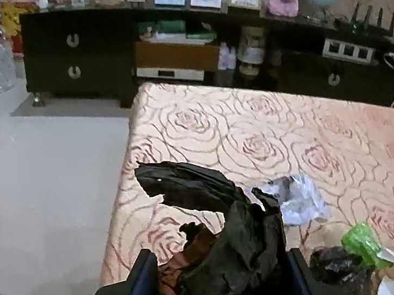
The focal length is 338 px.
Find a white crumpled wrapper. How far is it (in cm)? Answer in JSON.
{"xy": [297, 193], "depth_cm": 33.9}
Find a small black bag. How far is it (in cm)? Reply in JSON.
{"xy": [335, 269], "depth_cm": 26.3}
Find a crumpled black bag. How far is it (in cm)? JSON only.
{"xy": [245, 278], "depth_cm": 9.9}
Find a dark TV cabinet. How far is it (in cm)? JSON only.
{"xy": [87, 59], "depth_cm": 126.8}
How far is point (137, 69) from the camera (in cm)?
136.1
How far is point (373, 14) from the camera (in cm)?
146.2
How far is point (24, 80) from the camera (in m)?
1.601
